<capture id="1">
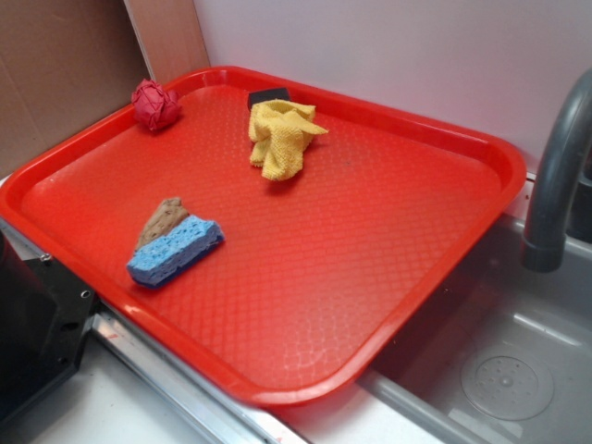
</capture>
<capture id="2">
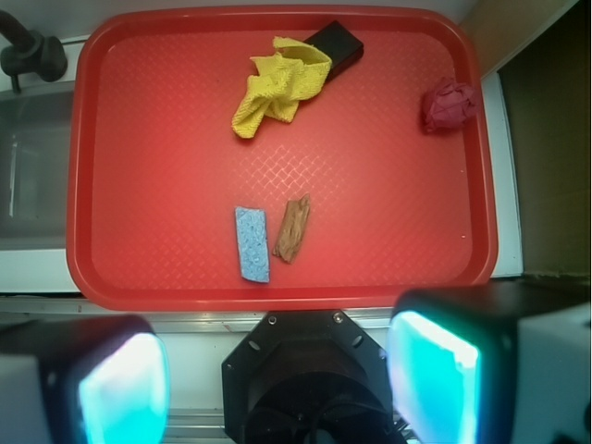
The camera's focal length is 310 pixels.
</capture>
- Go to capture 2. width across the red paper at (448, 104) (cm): 5
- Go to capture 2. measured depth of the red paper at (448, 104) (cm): 27
